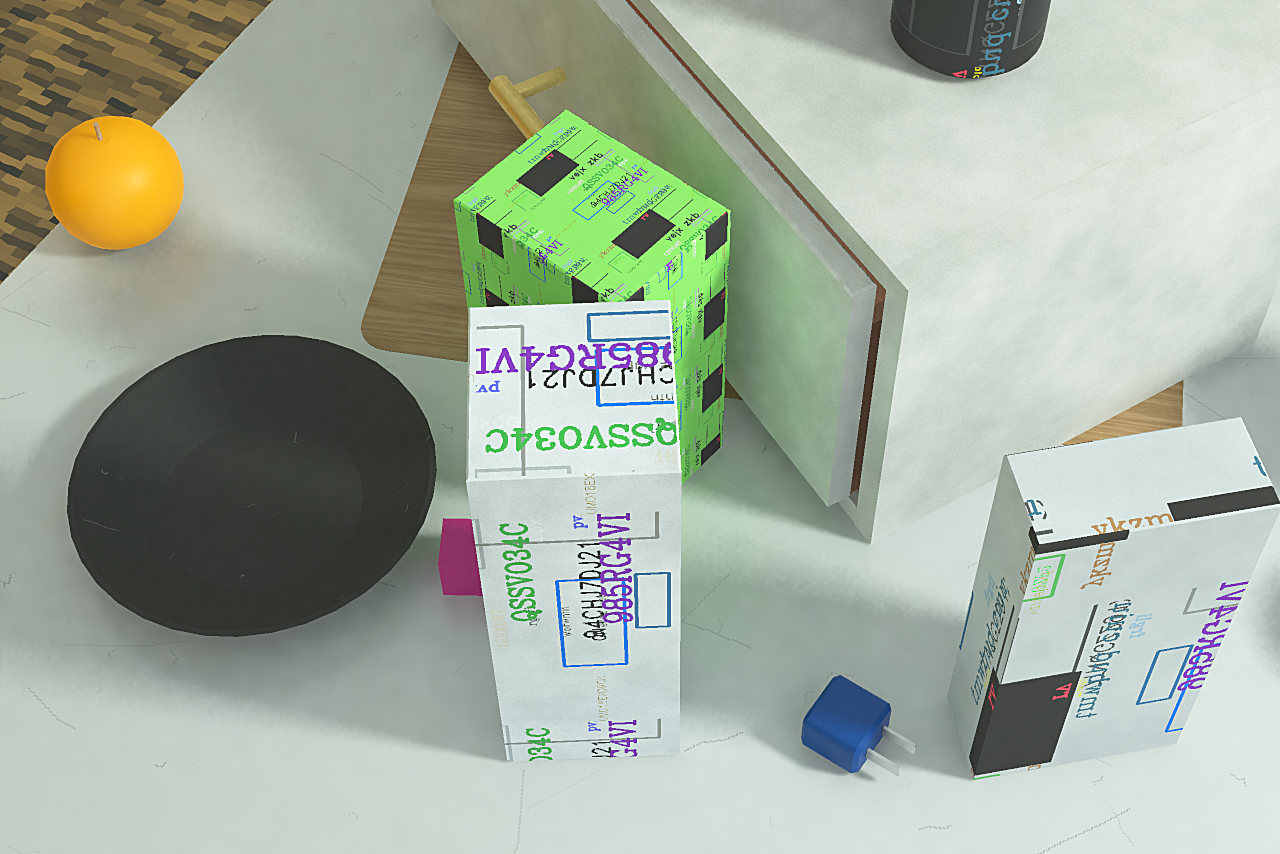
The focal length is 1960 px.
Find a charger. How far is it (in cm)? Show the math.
Pixel: (850, 727)
Edges: (840, 766), (880, 699)
Size in pixels = sqrt((880 - 840)**2 + (766 - 699)**2) = 78 px
Real size ~ 3.3 cm
Depth = focal length * real size / size in pixels = 1960 * 3.3 / 78 = 82.9 cm
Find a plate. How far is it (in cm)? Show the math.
Pixel: (251, 485)
Edges: (79, 554), (424, 416)
Size in pixels = sqrt((424 - 79)**2 + (554 - 416)**2) = 372 px
Real size ~ 16.5 cm
Depth = focal length * real size / size in pixels = 1960 * 16.5 / 372 = 86.9 cm
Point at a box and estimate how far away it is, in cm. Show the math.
Pixel: (1106, 593)
Edges: (965, 621), (1251, 574)
Size in pixels = sqrt((1251 - 965)**2 + (621 - 574)**2) = 290 px
Real size ~ 11.4 cm
Depth = focal length * real size / size in pixels = 1960 * 11.4 / 290 = 77.0 cm
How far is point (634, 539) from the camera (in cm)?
69.4
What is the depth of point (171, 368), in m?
0.93
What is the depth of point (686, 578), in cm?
88.2
